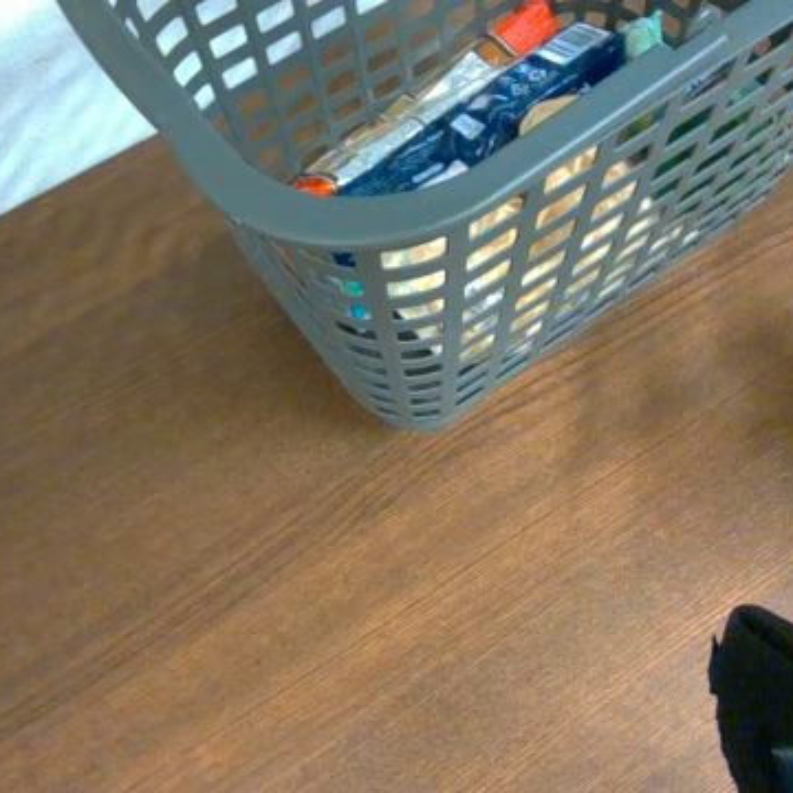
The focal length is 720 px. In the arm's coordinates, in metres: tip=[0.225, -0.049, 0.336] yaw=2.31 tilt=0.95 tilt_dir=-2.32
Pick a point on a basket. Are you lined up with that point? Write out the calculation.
Basket: at (225, 84)
Spot straight below the gripper: (437, 747)
Offset right in the image ≈ -0.117 m
Offset up in the image ≈ 0.380 m
Image right, in the arm's axes = (cos(yaw), sin(yaw)) = (cos(2.31), sin(2.31)) = (-0.674, 0.739)
Image up, in the arm's axes = (-sin(yaw), cos(yaw)) = (-0.739, -0.674)
Move = offset right × image right + offset up × image up = -0.117 × (-0.674, 0.739) + 0.380 × (-0.739, -0.674) = (-0.202, -0.343) m
Goal = tip + move = (0.225, -0.049) + (-0.202, -0.343) = (0.023, -0.392) m
Length of the move = √((-0.202)² + (-0.343)²) = 0.398 m
Lined up (within 0.02 m)? 0.398 ≥ 0.02, so no
